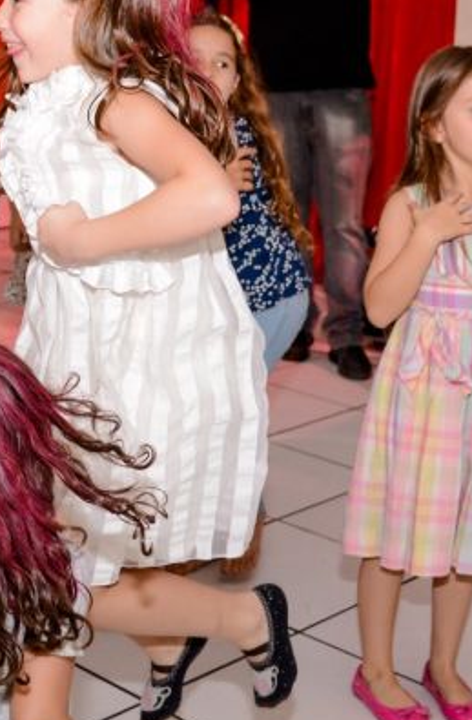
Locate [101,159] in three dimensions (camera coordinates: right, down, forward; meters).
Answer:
(-0.16, -0.24, 1.79)

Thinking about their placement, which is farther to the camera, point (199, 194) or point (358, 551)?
point (358, 551)

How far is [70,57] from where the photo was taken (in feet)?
5.74

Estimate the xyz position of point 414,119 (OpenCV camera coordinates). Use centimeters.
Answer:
(28, -37, 231)

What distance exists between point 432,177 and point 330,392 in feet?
6.37

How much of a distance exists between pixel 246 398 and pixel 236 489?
123 millimetres

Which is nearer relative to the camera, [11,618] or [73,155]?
[11,618]

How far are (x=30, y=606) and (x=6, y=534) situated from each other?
0.23ft

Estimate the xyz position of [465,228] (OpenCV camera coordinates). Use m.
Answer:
(0.33, -0.19, 2.17)

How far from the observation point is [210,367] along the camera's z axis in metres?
1.88

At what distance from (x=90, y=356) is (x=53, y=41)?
39 centimetres

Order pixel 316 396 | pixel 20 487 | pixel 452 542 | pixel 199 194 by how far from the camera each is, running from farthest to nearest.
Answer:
pixel 316 396, pixel 452 542, pixel 199 194, pixel 20 487

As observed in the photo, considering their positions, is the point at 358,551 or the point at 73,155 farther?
the point at 358,551

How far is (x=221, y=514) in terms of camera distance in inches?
76.7

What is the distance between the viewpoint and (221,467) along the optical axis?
75.9 inches

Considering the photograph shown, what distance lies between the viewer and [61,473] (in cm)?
135

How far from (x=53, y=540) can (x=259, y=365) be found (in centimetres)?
70

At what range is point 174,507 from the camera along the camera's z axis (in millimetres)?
1900

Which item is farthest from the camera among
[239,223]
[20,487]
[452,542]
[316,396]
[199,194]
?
[316,396]

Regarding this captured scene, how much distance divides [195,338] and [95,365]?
0.13 metres

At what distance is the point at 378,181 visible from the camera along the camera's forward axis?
501 cm

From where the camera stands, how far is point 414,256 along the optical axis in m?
2.16

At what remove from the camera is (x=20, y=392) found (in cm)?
130
